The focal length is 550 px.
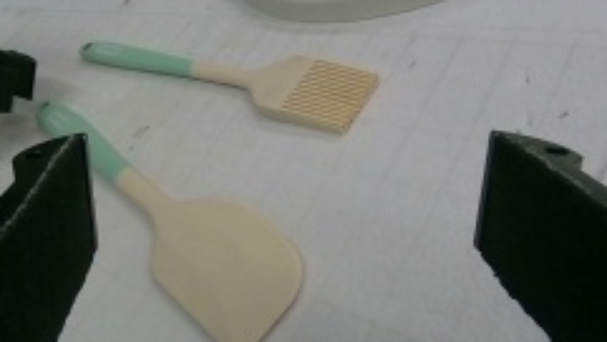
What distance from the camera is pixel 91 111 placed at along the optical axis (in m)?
0.282

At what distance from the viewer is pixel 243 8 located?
294mm

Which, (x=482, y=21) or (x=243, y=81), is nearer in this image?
(x=482, y=21)

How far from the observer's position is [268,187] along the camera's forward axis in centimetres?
20.4

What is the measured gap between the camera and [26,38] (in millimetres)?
381

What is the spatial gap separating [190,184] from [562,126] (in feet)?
0.434

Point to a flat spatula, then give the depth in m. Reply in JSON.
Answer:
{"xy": [212, 247], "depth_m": 0.193}

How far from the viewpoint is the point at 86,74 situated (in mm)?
312

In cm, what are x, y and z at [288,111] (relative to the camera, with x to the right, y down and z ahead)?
(-0.7, -2.4, 21.6)

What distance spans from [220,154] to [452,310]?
4.39 inches

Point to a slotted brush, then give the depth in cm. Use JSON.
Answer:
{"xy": [250, 76], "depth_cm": 24.0}

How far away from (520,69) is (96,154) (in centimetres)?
18.4

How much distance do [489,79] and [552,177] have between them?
0.398 feet

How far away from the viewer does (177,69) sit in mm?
269

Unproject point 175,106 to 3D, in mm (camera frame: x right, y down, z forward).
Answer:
(-62, -31, 258)

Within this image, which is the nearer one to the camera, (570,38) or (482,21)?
(570,38)

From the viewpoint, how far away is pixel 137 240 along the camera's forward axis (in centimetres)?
20.9

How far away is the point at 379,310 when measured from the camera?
0.159 meters

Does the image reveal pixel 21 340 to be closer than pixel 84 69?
Yes
